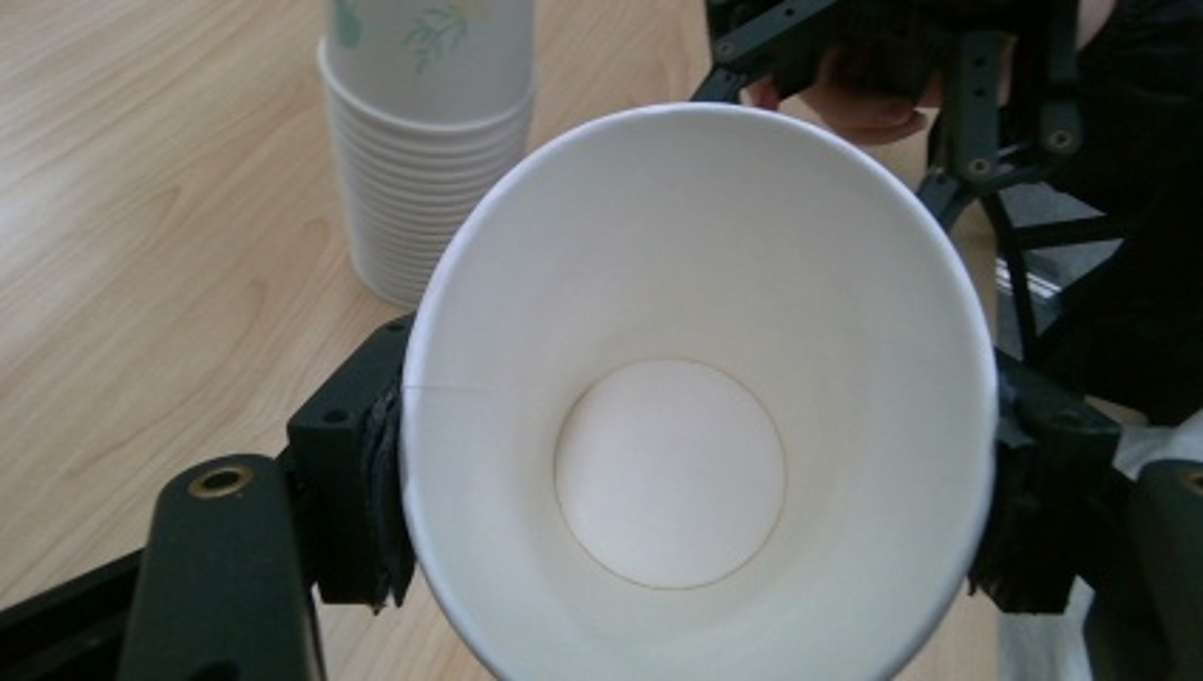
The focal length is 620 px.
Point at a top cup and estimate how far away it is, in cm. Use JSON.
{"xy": [432, 58], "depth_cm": 17.8}
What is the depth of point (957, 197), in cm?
17.6
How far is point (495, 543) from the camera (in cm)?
8.0
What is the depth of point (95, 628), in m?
0.057
